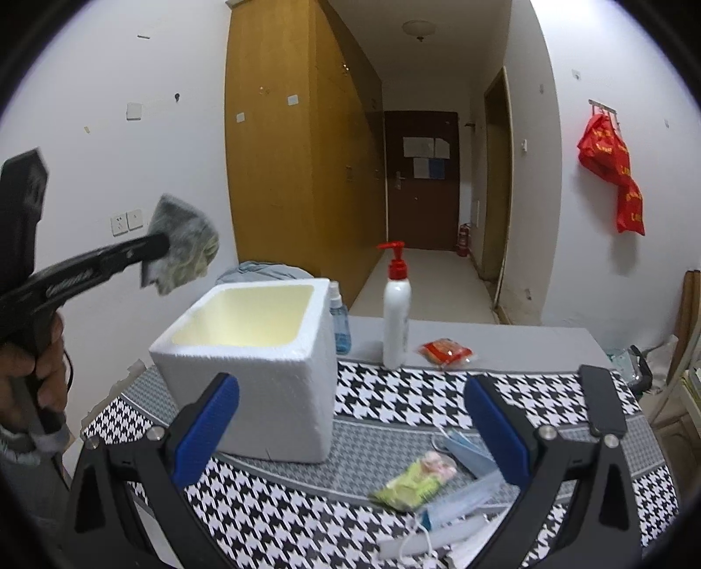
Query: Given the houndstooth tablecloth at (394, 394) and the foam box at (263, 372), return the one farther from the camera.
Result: houndstooth tablecloth
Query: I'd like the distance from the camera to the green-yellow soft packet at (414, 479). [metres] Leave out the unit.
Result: 0.221
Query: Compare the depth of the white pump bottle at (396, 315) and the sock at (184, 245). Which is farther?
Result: white pump bottle
